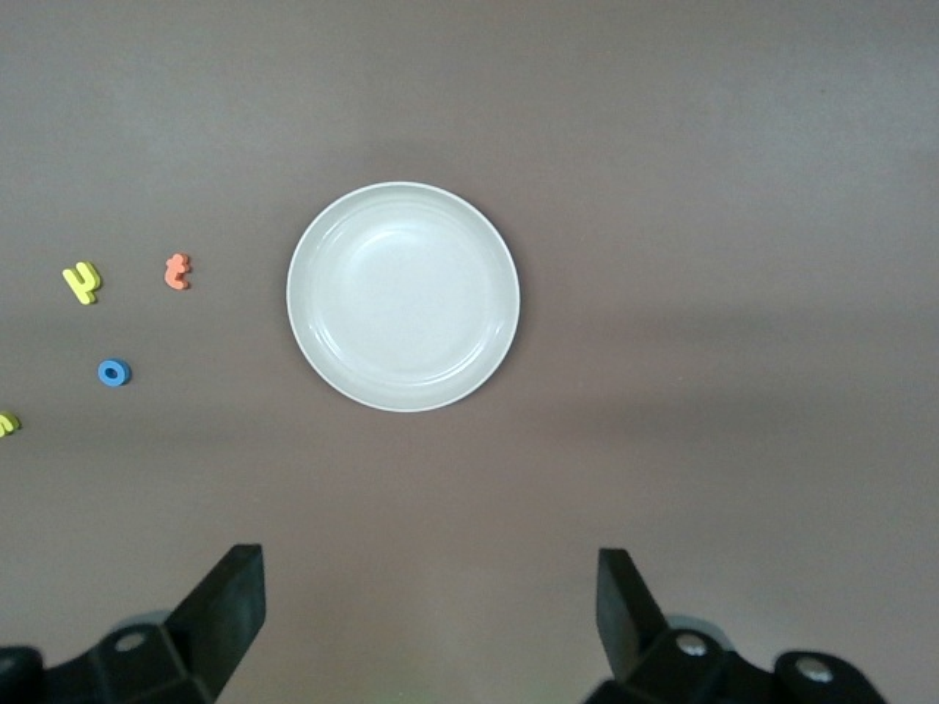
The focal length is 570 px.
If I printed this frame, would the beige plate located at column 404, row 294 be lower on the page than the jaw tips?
no

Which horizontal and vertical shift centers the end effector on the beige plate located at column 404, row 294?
left: 47 mm, up: 73 mm

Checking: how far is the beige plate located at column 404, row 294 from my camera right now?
502 mm

